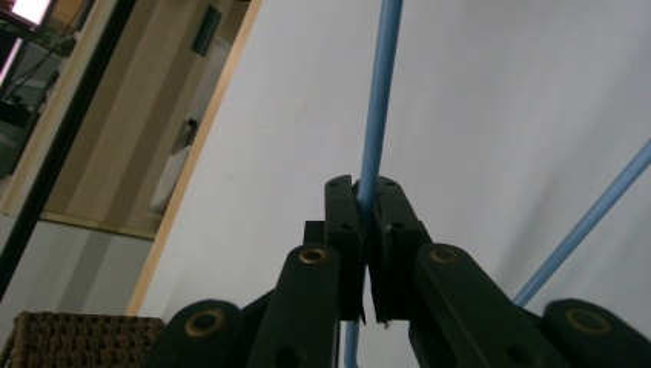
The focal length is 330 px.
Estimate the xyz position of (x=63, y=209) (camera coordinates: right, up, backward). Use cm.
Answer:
(-91.9, -8.8, -115.7)

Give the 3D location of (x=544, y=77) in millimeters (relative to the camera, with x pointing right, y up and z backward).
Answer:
(111, 54, -168)

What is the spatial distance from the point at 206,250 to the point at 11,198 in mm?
987

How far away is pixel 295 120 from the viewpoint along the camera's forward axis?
309mm

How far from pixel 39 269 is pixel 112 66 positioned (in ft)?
2.422

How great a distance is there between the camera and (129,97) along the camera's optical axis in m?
1.256

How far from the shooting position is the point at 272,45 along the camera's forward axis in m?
0.387

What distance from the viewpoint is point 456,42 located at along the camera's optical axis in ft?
0.694

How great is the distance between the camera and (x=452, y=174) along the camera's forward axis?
18.6 centimetres

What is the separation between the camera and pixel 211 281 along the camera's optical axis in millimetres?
322

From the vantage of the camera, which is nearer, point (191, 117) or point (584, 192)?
point (584, 192)

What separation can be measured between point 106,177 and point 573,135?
142.9 centimetres

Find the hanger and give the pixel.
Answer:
(383, 92)

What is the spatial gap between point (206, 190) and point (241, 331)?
355mm

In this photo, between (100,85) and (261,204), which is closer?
(261,204)

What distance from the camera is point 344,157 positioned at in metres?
0.250

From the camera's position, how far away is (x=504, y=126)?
0.572 ft

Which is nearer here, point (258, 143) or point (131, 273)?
point (258, 143)
